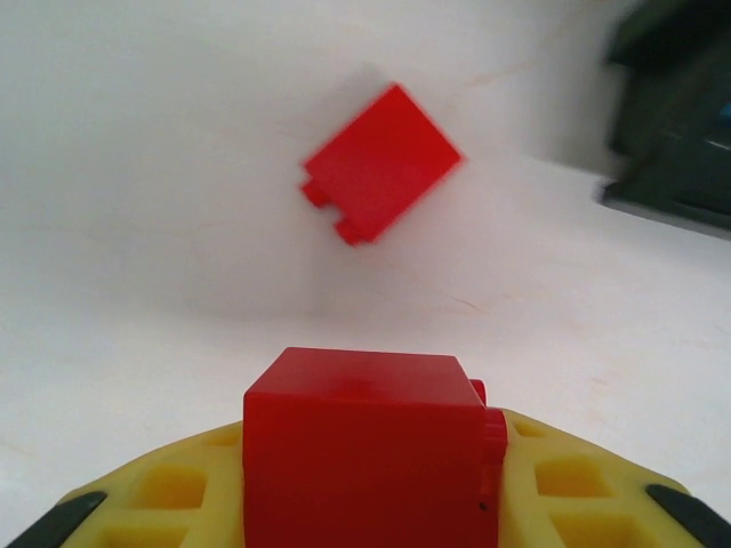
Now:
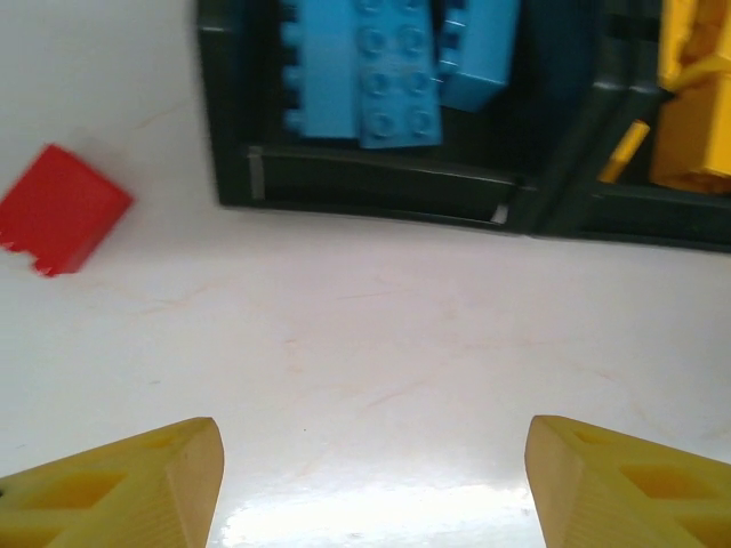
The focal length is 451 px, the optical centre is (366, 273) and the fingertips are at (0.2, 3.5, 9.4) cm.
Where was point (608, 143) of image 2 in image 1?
out of view
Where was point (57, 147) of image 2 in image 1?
[401, 89]
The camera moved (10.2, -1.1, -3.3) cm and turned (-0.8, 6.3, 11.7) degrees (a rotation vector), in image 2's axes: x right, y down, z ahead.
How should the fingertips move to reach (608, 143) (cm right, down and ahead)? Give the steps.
Match in image 1: out of view, so can't triangulate
Depth by eye ≈ 14.3 cm
Right of the camera = (x − centre x) × depth ÷ focal length = (608 − 366) × 14.3 ÷ 451 = 7.7 cm
Down from the camera = (y − centre y) × depth ÷ focal length = (143 − 273) × 14.3 ÷ 451 = -4.1 cm
Offset = (right, down, depth) − fingertips = (7.7, -4.1, 14.3) − (0.2, 3.5, 9.4) = (7.5, -7.6, 4.9) cm
Is that point where the fingertips would close? no
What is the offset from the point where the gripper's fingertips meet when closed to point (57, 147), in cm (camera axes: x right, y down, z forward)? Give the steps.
Match in image 1: (401, 89)
Lens distortion: small
Corrected for the turn = (401, 89) rotated by (0.8, -6.3, -11.7) degrees = (313, 83)
Shift in x = 313 − 57 = 256 px
Pixels from centre = 313 − 366 = -53 px
Depth = (focal length × move right − pixels from centre × move ahead) ÷ shift = (451 × 10.2 − (-53) × (-3.3)) ÷ 256 = (4600.2 − 174.9) ÷ 256 = 4425.3 ÷ 256 = 17.3 cm
Right of the camera ≈ -12.0 cm
Down from the camera ≈ -4.9 cm
Offset = (right, down, depth) − fingertips = (-12.0, -4.9, 17.3) − (0.2, 3.5, 9.4) = (-12.2, -8.4, 7.9) cm
Is that point where the fingertips would close? no
